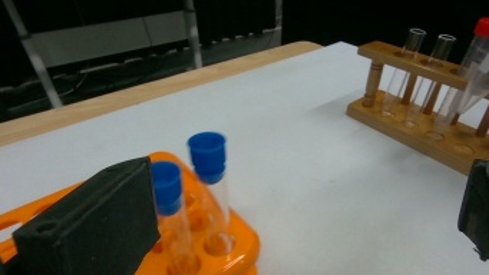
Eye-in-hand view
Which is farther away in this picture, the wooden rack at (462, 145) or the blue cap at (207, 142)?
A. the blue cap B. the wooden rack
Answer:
B. the wooden rack
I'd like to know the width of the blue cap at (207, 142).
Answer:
1.4 cm
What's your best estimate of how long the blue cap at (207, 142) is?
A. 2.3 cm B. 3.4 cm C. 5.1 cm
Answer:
A. 2.3 cm
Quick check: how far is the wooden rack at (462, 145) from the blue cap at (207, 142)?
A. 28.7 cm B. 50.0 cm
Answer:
A. 28.7 cm
